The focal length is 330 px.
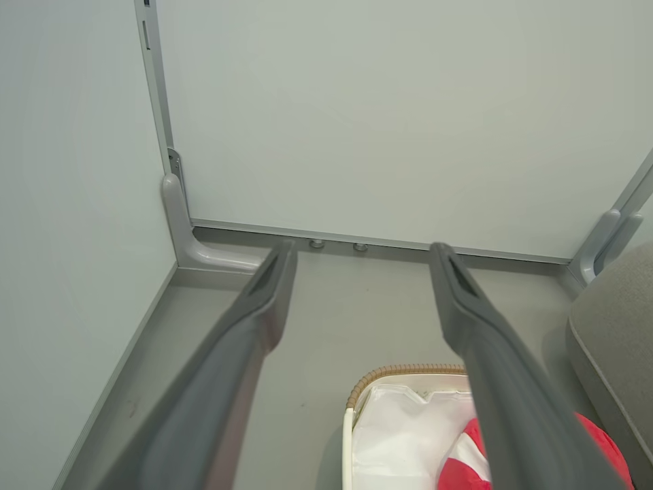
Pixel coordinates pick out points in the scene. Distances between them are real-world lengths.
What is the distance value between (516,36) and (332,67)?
0.31m

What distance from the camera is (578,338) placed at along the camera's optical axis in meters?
0.55

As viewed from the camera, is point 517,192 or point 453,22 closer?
point 453,22

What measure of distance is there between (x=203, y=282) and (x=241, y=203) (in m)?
0.18

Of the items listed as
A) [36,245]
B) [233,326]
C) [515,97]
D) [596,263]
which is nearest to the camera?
[233,326]

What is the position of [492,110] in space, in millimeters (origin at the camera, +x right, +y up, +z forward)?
(308, 249, 577)

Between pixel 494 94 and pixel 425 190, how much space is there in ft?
0.72

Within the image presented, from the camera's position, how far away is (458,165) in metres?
0.65

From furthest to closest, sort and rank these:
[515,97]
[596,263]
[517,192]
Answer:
[596,263] > [517,192] > [515,97]

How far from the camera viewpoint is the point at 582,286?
0.77 metres

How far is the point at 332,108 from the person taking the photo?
0.58m

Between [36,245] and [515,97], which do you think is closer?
[36,245]

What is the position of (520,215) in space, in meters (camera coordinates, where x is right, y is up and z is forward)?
(0.446, 0.068, 0.720)

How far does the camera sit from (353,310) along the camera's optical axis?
0.70 metres

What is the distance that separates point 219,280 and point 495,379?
0.70 meters

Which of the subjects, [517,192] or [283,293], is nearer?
[283,293]

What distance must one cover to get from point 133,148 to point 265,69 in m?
0.25

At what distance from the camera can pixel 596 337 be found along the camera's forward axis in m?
0.51

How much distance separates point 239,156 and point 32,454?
1.666 ft

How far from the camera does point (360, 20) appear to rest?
0.50 metres

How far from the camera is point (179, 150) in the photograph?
0.64 m

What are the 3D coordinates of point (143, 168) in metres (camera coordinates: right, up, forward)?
(-0.256, 0.109, 0.479)

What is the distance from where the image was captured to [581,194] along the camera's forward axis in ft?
2.24
